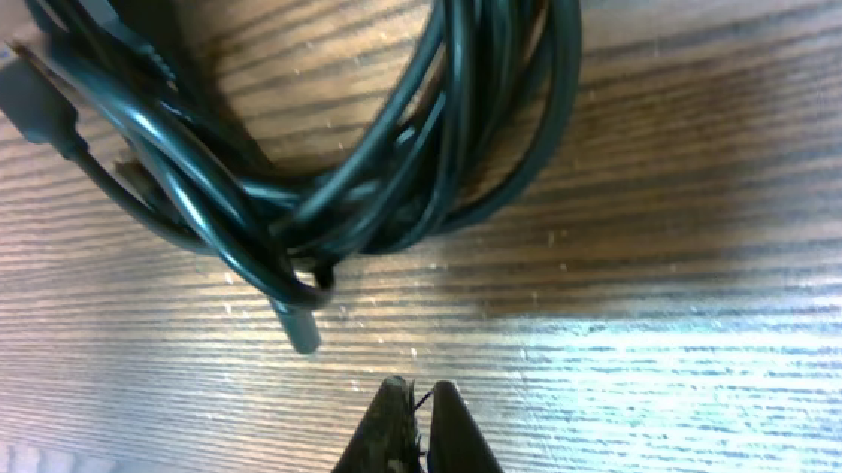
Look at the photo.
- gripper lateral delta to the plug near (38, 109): left: 11 cm
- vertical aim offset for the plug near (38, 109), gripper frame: up: 5 cm
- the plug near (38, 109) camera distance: 13 cm
